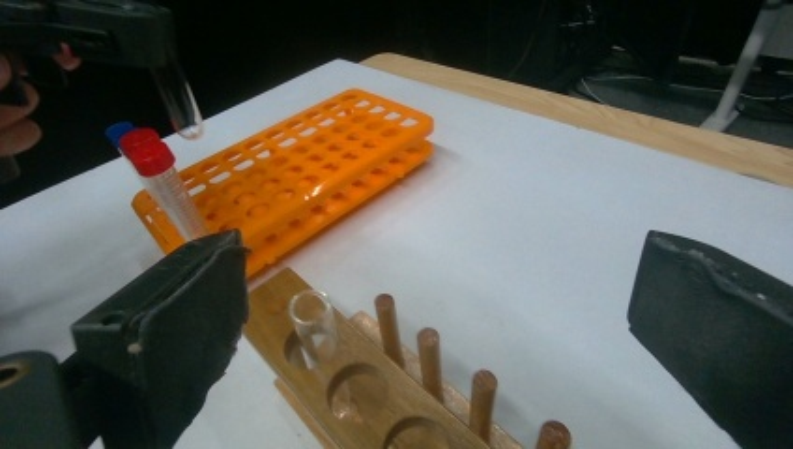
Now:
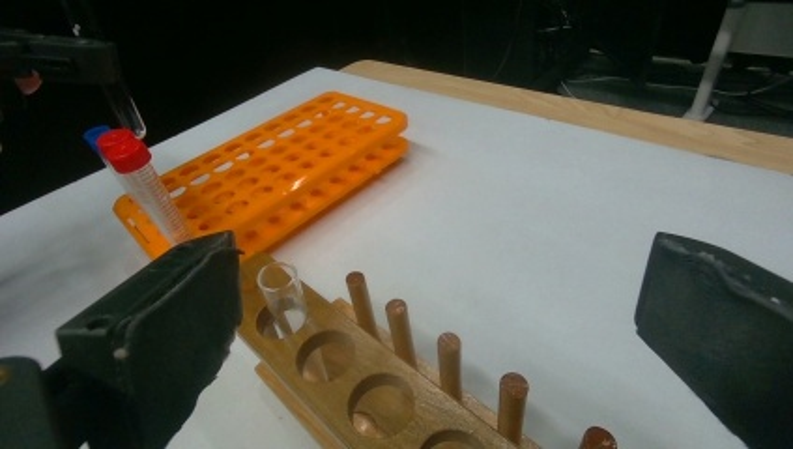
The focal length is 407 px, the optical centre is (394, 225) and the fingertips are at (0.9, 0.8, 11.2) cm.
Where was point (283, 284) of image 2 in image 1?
[317, 315]
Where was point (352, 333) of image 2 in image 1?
[383, 368]
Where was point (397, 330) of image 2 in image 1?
[428, 362]
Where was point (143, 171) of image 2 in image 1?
[166, 174]
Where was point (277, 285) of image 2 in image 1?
[311, 316]
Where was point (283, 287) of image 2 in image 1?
[317, 317]
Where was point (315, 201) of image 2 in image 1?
[336, 204]
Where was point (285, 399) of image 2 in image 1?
[304, 417]
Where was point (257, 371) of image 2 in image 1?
[276, 386]
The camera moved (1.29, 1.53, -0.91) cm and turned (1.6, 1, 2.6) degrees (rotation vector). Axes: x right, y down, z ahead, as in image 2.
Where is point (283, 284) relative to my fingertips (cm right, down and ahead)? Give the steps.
Match in image 1: (317, 315)
Lens distortion: small
Without the rotation = (317, 315) rotated by (-1.6, -1, -2.6) degrees = (314, 331)
Shift in y = 331 - 284 = 47 px
Pixels from centre = 331 - 225 = 106 px
Depth = (focal length * move down - pixels from centre * move ahead) / shift = (407 * 1.53 - 106 * (-0.91)) / 47 = (622.71 - (-96.46)) / 47 = 719.17 / 47 = 15.3 cm
Right of the camera = (x - centre x) * depth / focal length = (283 - 394) * 15.3 / 407 = -4.2 cm
Down from the camera = (y - centre y) * depth / focal length = (284 - 225) * 15.3 / 407 = 2.2 cm
Offset = (right, down, depth) - fingertips = (-4.2, 2.2, 15.3) - (0.9, 0.8, 11.2) = (-5.1, 1.4, 4.1) cm
Between the fingers? no
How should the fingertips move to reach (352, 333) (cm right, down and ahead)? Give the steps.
Match in image 1: (383, 368)
Lens distortion: small
Without the rotation = (383, 368) rotated by (-1.6, -1, -2.6) degrees = (383, 381)
Shift in y = 381 - 333 = 48 px
Pixels from centre = 381 - 225 = 156 px
Depth = (focal length * move down - pixels from centre * move ahead) / shift = (407 * 1.53 - 156 * (-0.91)) / 48 = (622.71 - (-141.96)) / 48 = 764.67 / 48 = 15.9 cm
Right of the camera = (x - centre x) * depth / focal length = (352 - 394) * 15.9 / 407 = -1.6 cm
Down from the camera = (y - centre y) * depth / focal length = (333 - 225) * 15.9 / 407 = 4.2 cm
Offset = (right, down, depth) - fingertips = (-1.6, 4.2, 15.9) - (0.9, 0.8, 11.2) = (-2.5, 3.4, 4.7) cm
Between the fingers? no
